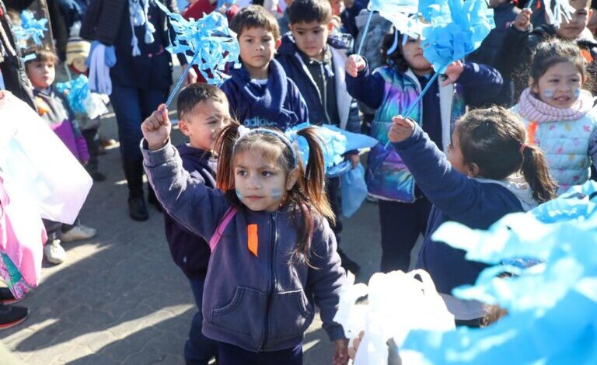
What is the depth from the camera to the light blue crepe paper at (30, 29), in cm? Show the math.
Edges: (26, 10), (26, 49)
Physical span across the line of sight ≈ 26.4 cm
Span in pixels = 49 - 10 = 39 px
Focal length ≈ 660 px
Distance = focal length * physical span / span in pixels = 660 * 26.4 / 39 = 446.8 cm
